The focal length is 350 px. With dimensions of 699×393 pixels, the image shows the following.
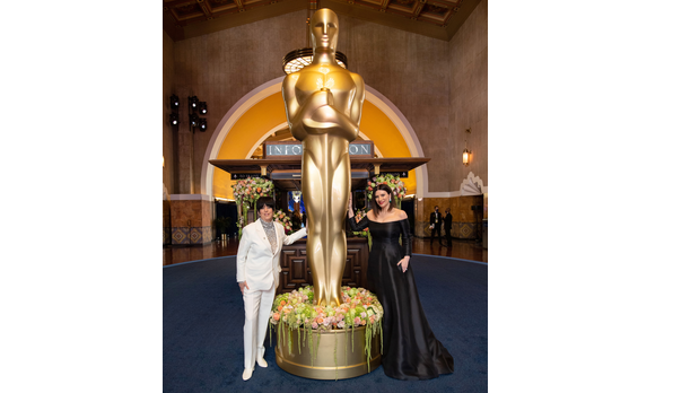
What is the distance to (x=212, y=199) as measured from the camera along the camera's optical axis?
1153cm

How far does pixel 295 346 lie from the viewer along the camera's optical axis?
2.78 metres

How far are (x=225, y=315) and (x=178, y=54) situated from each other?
382 inches

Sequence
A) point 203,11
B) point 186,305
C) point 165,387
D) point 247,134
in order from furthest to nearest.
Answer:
point 247,134
point 203,11
point 186,305
point 165,387

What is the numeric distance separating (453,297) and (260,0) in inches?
403

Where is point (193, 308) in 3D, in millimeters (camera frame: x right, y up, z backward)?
(-2093, -1511, -4511)

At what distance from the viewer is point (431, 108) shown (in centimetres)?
1191

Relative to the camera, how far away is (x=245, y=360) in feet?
8.86

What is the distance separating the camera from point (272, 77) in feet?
36.7

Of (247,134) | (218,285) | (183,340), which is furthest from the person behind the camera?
(247,134)

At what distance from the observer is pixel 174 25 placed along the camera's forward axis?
1030cm

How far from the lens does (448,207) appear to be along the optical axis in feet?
38.0

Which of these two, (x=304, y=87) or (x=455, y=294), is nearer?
(x=304, y=87)

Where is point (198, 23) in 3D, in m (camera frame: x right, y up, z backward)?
(-4.74, 5.43, -10.69)

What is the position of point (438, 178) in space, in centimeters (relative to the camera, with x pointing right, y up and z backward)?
(295, 58, -1178)

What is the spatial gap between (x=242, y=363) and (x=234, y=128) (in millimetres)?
9964

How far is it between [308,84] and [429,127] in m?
9.71

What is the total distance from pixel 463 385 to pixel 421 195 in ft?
31.2

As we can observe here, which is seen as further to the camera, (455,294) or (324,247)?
(455,294)

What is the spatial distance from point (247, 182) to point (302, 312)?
2416 mm

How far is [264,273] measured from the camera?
276 centimetres

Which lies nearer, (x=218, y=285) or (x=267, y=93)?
(x=218, y=285)

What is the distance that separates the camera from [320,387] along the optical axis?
260 centimetres
